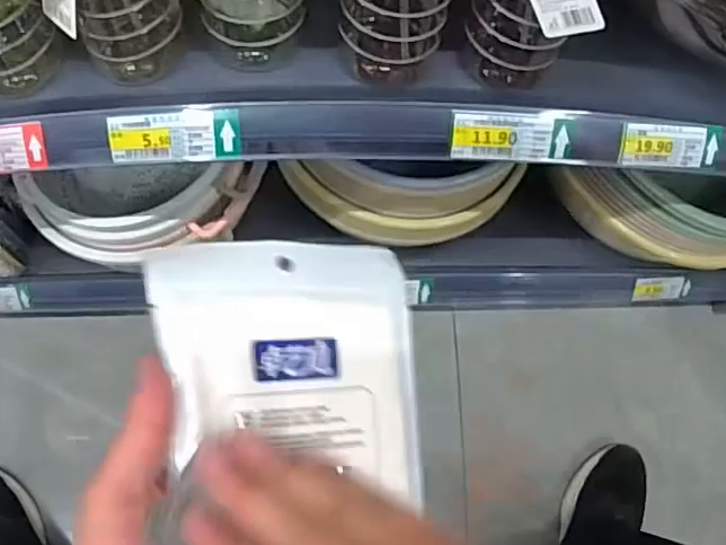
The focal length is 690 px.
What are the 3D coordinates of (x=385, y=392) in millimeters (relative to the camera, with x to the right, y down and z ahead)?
(12, 59, 339)

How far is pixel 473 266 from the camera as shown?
2.835 feet

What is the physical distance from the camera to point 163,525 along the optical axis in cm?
25.5

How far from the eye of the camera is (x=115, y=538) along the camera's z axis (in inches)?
9.82

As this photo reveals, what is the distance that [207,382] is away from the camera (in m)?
0.292

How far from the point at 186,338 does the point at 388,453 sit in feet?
0.379

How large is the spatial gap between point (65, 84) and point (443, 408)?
641 millimetres

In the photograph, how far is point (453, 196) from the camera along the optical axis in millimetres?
692

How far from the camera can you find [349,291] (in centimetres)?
34.4

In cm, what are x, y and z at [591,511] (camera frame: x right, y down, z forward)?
(30.2, 30.4, 82.7)

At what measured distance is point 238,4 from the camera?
482mm

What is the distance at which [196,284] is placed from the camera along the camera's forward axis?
0.302 m

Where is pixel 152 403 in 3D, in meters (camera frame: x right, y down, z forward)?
(-0.087, 0.054, 0.274)

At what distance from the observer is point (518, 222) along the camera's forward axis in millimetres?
819
